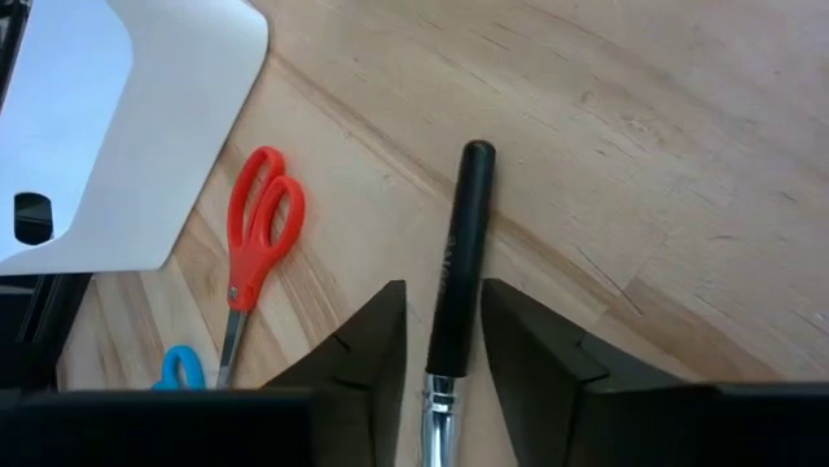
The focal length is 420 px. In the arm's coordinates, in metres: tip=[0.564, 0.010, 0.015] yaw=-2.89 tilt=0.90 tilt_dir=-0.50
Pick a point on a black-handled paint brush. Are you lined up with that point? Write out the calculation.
Black-handled paint brush: pixel (456, 267)
Going straight down, the gripper lands at: (473, 302)
Gap right in the image ≈ -0.005 m
Gap up in the image ≈ 0.009 m
Image right, in the arm's axes = (cos(yaw), sin(yaw)) = (cos(-2.89), sin(-2.89)) = (-0.969, -0.249)
Image up, in the arm's axes = (-sin(yaw), cos(yaw)) = (0.249, -0.969)
Move = gap right × image right + gap up × image up = -0.005 × (-0.969, -0.249) + 0.009 × (0.249, -0.969) = (0.007, -0.007) m
Target = tip + move = (0.564, 0.010) + (0.007, -0.007) = (0.571, 0.003) m
Length of the move = √(0.007² + (-0.007)²) = 0.010 m
Lined up (within 0.02 m)? 0.010 < 0.02, so yes
